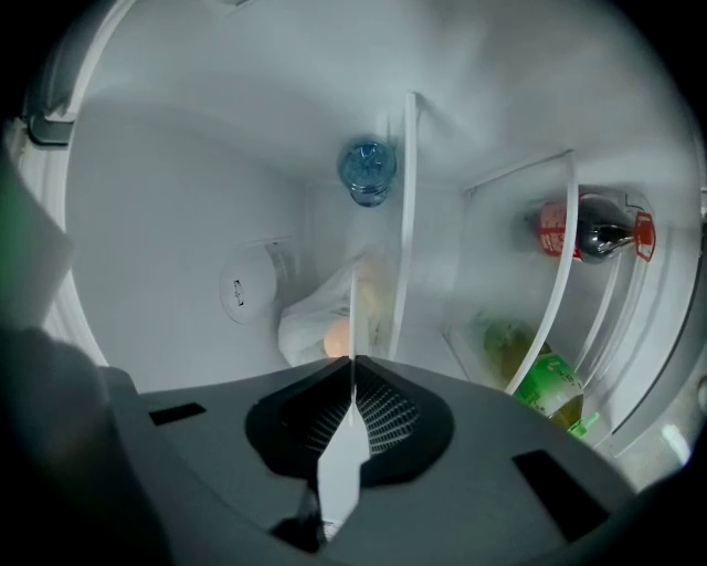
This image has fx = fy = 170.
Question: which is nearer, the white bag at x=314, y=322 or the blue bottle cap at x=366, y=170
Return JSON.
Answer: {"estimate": "blue bottle cap"}

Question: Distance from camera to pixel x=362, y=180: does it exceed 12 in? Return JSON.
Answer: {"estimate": false}

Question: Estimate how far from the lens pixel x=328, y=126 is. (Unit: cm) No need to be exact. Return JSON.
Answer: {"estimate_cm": 15}

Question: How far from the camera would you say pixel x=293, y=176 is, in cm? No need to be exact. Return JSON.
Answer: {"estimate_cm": 31}

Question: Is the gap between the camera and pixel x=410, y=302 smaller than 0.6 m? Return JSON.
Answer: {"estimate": true}

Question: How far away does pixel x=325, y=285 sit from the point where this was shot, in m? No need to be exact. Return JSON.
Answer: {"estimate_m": 0.35}

